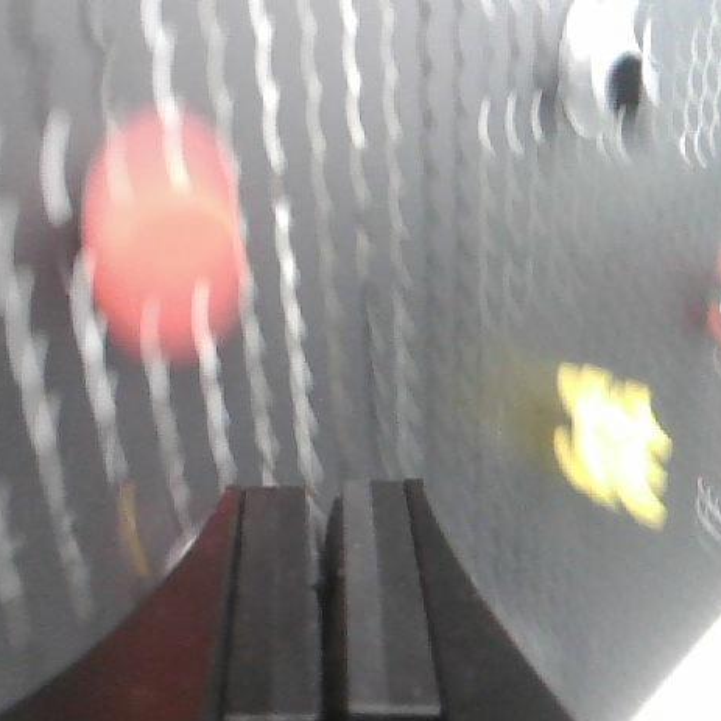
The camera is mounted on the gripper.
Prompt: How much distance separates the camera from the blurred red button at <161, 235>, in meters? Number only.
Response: 0.18

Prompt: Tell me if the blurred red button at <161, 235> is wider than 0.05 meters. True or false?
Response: False

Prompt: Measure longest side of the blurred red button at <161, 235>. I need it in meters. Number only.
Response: 0.06

